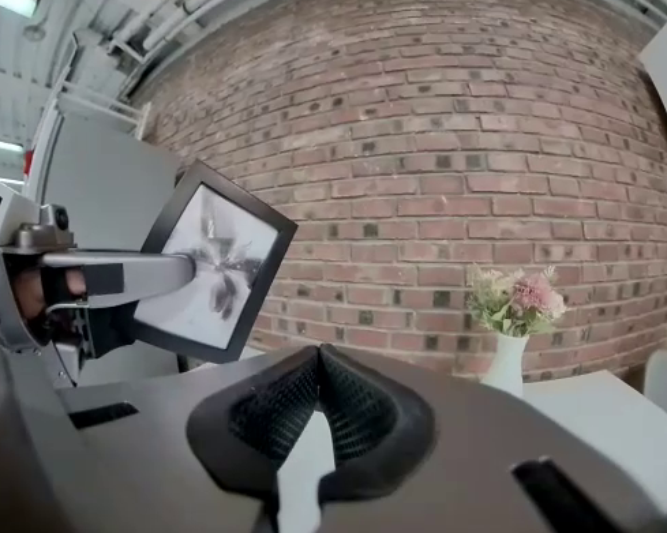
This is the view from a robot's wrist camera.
Is distance camera to the brick wall near <453, 136> smaller than 99 centimetres? (yes/no)
Yes

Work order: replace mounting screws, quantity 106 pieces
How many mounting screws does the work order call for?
The work order calls for 106 pieces.

Does the spot at <289, 297> lie farther from the camera than the spot at <498, 321>? (yes/no)
Yes

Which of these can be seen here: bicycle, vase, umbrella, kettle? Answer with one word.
Vase

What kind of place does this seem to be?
It looks like an indoor space with a brick wall and a white table.

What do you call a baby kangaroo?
A joey

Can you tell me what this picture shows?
A gripper's view of a room where another gripper holds a tilted dark-framed picture, with a vase of flowers standing near a brick wall.

The spot at <413, 157> and the brick wall near <453, 136>: distance (cm)? A rough figure will do. Just the number.
13

Are the camera and the spot at <413, 157> more than 80 centimetres apart? (yes/no)
No

